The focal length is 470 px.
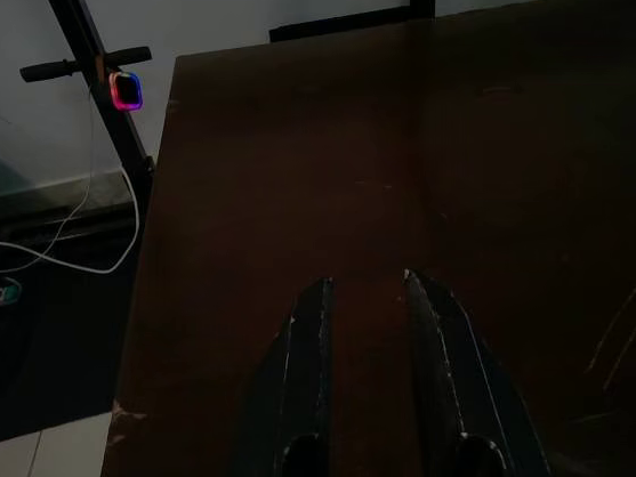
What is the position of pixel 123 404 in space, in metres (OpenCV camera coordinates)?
(-0.087, 0.074, 0.214)

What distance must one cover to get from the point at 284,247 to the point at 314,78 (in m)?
0.272

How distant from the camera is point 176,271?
11.00 inches

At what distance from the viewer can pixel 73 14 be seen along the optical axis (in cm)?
91.8

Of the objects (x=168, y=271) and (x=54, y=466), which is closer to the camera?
(x=168, y=271)

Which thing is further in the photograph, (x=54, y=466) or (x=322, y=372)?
(x=54, y=466)

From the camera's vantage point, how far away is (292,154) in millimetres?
375

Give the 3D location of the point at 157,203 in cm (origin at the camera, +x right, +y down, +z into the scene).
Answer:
(-11.4, -2.5, 33.8)

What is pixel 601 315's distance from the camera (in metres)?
0.223

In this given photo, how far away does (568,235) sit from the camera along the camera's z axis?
0.268m

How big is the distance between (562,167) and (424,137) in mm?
105

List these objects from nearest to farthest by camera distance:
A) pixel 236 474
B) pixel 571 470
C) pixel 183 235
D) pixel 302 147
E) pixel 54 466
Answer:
pixel 236 474 → pixel 571 470 → pixel 183 235 → pixel 302 147 → pixel 54 466

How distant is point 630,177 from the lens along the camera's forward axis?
0.300 metres

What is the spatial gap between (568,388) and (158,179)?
0.998 feet

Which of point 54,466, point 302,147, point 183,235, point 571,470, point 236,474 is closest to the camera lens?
point 236,474

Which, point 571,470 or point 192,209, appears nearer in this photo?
point 571,470

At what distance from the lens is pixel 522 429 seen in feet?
0.219

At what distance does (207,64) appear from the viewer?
1.863ft

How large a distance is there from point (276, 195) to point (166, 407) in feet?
0.542

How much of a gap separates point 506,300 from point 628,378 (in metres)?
0.061

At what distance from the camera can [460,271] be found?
257mm

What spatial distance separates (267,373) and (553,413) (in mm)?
161

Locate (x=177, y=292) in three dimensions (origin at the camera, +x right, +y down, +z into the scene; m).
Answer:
(-0.078, 0.030, 0.266)
